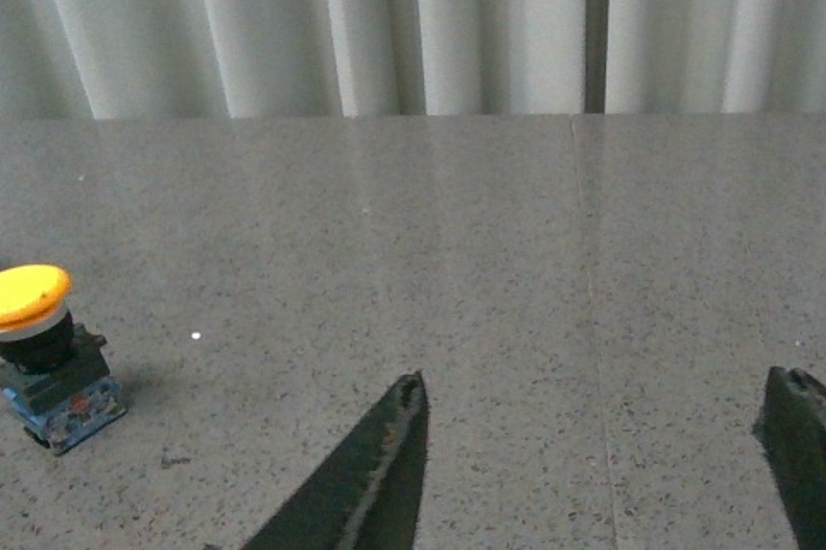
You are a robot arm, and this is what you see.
the yellow cap lateral displacement from the jaws:
Left: 20.9 cm
forward fingertip travel left to the yellow cap:
14.6 cm
